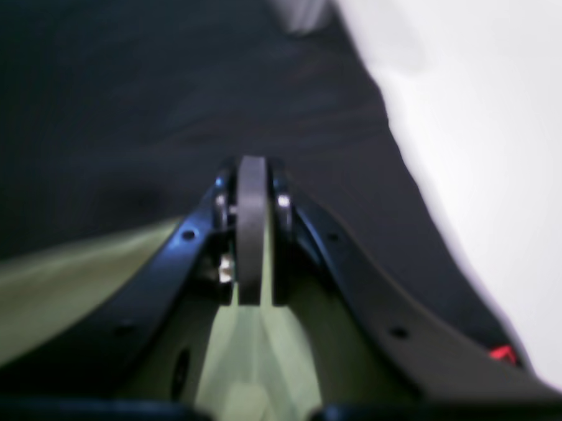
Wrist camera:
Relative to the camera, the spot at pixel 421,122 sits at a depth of 34.1 cm.
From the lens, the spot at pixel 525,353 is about 28.4 cm away.
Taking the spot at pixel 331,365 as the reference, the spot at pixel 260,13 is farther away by 26.0 cm.
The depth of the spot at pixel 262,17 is 33.6 cm.
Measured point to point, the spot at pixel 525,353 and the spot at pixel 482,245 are 9.0 cm apart.
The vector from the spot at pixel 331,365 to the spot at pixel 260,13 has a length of 34.9 cm.
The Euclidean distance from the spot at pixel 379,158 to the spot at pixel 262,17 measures 18.1 cm.
